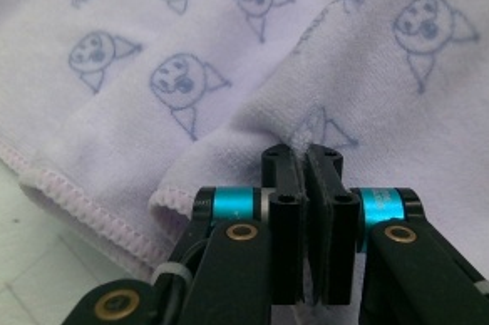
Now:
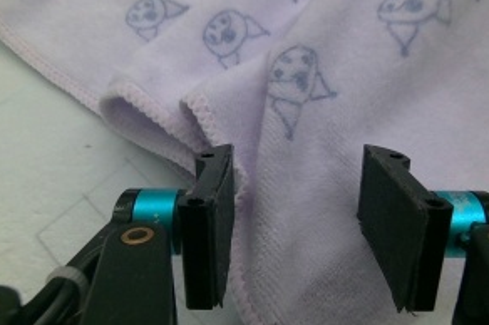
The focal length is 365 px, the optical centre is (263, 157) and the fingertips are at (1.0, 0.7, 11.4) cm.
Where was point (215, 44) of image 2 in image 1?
[167, 92]
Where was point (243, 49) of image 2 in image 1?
[202, 104]
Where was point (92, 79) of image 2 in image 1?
[25, 137]
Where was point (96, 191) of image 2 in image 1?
[21, 279]
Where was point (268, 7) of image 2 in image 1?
[231, 50]
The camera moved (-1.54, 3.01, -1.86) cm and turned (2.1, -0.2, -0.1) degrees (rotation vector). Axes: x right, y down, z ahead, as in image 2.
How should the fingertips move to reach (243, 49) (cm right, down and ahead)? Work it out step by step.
Match in image 1: (202, 104)
Lens distortion: small
Without the rotation = (202, 104) rotated by (-2.1, 0.2, 0.1) degrees = (204, 118)
Parallax in y = 118 - 49 = 69 px
Pixels from centre = 118 - 157 = -39 px
Depth = (focal length × move down - pixels from centre × move ahead) / parallax = (365 × 3.01 - (-39) × (-1.86)) / 69 = (1098.65 - 72.54) / 69 = 1026.11 / 69 = 14.9 cm
Right of the camera = (x - centre x) × depth / focal length = (243 - 263) × 14.9 / 365 = -0.8 cm
Down from the camera = (y - centre y) × depth / focal length = (49 - 157) × 14.9 / 365 = -4.4 cm
From the fingertips = (right, down, depth) - fingertips = (-0.8, -4.4, 14.9) - (1.0, 0.7, 11.4) = (-1.8, -5.1, 3.5) cm
Would closing now pinch that exact spot? no
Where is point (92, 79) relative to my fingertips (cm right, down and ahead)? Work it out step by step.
Match in image 1: (25, 137)
Lens distortion: small
Without the rotation = (25, 137) rotated by (-2.1, 0.2, 0.1) degrees = (27, 150)
Parallax in y = 150 - 79 = 71 px
Pixels from centre = 150 - 157 = -7 px
Depth = (focal length × move down - pixels from centre × move ahead) / parallax = (365 × 3.01 - (-7) × (-1.86)) / 71 = (1098.65 - 13.02) / 71 = 1085.63 / 71 = 15.3 cm
Right of the camera = (x - centre x) × depth / focal length = (92 - 263) × 15.3 / 365 = -7.2 cm
Down from the camera = (y - centre y) × depth / focal length = (79 - 157) × 15.3 / 365 = -3.3 cm
From the fingertips = (right, down, depth) - fingertips = (-7.2, -3.3, 15.3) - (1.0, 0.7, 11.4) = (-8.2, -4.0, 3.9) cm
Would closing now pinch that exact spot? no
